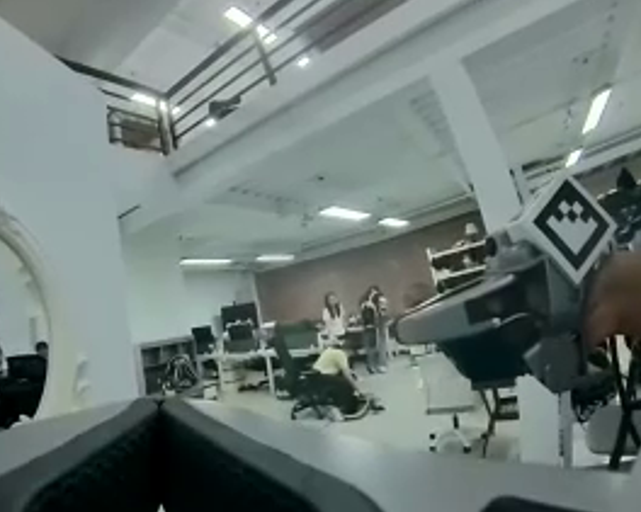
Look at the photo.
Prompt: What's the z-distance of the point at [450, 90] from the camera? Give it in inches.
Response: 84.7 in

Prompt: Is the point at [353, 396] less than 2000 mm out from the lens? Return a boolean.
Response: false

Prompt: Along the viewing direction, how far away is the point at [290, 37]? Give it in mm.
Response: 2792 mm

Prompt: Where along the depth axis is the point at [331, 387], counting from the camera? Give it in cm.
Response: 450.9 cm

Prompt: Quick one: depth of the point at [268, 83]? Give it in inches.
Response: 115.7 in

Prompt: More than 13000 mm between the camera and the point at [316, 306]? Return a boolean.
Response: false

